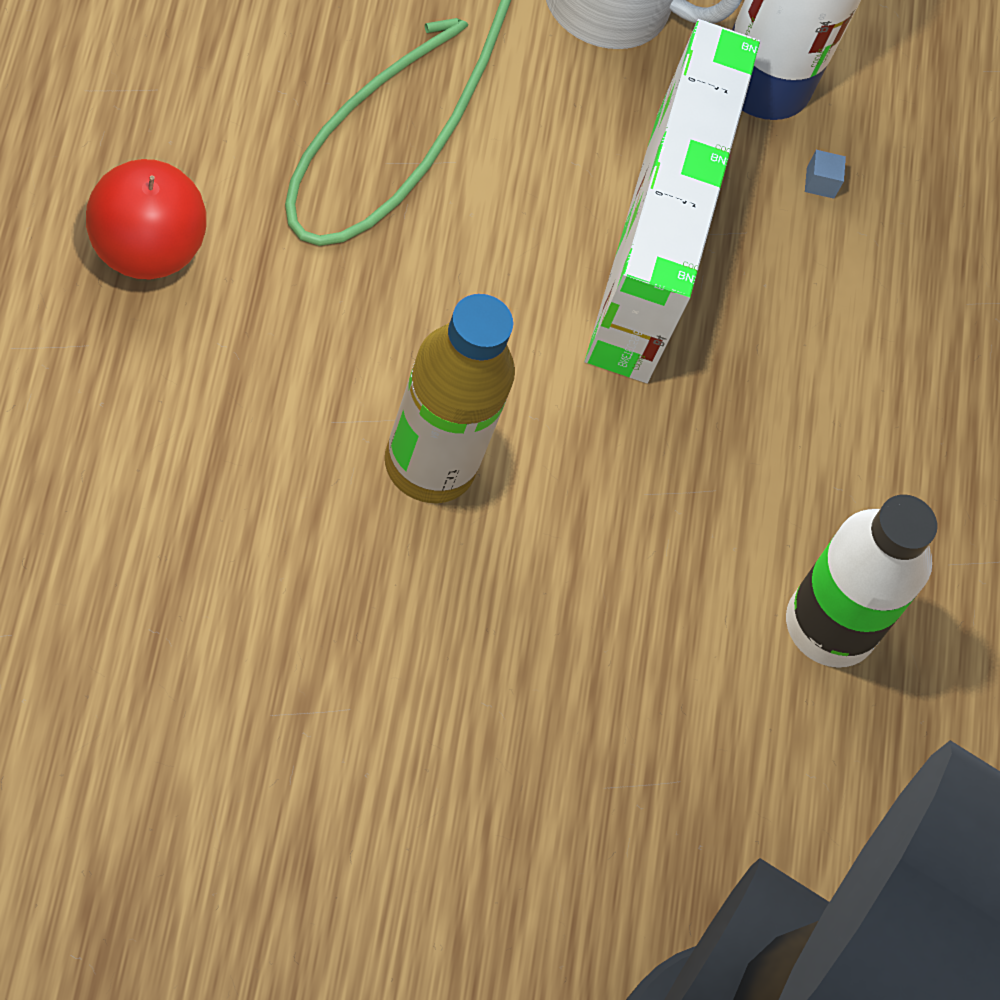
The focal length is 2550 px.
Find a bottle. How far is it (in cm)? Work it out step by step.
Pixel: (452, 402)
Edges: (408, 381), (500, 414)
Size in pixels = √((500 − 408)² + (414 − 381)²) = 98 px
Physical size ≈ 4.9 cm
Distance from the camera = focal length × physical size ÷ size in pixels = 2550 × 4.9 ÷ 98 = 127.5 cm
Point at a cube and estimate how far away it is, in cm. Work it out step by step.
Pixel: (825, 174)
Edges: (820, 195), (830, 153)
Size in pixels = √((830 − 820)² + (195 − 153)²) = 43 px
Physical size ≈ 2.5 cm
Distance from the camera = focal length × physical size ÷ size in pixels = 2550 × 2.5 ÷ 43 = 148.3 cm
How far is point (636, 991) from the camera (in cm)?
121.7
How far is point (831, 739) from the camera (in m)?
1.335
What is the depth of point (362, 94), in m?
1.459
